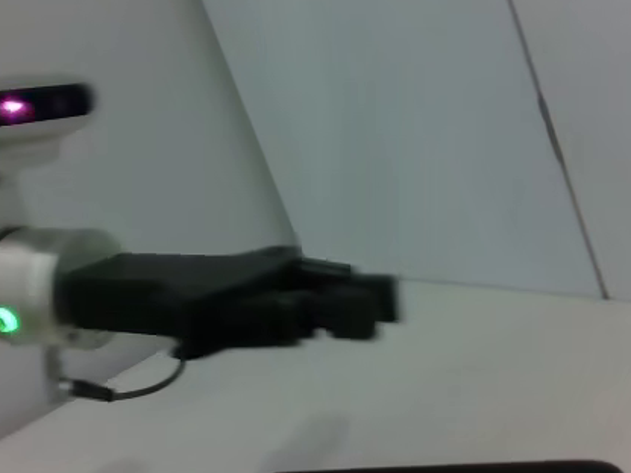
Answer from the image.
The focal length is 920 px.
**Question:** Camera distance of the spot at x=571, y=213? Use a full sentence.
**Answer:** The estimated depth of the spot at x=571, y=213 from the camera is 0.666 m.

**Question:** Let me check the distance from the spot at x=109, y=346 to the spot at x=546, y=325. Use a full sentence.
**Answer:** Measured point to point, the spot at x=109, y=346 and the spot at x=546, y=325 are 0.466 m apart.

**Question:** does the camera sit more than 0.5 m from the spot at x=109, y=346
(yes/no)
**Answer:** Yes.

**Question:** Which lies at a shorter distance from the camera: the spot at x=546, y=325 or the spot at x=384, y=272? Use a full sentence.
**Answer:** The nearer to the camera, of the spot at x=546, y=325 and the spot at x=384, y=272, is the spot at x=546, y=325.

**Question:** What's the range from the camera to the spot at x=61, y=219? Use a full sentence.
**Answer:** Measured from the camera, the spot at x=61, y=219 is 0.918 m away.

